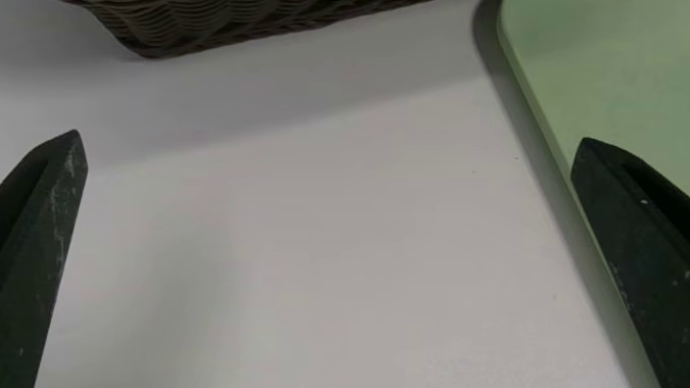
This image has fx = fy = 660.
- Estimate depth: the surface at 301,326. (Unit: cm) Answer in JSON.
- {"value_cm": 25.8}
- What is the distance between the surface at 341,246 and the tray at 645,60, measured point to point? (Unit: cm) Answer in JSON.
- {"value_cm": 17.4}
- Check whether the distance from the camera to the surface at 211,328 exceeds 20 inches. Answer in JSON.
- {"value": false}
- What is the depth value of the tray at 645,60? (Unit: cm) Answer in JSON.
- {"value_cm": 32.4}
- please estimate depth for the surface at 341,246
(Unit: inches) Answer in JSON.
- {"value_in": 10.8}
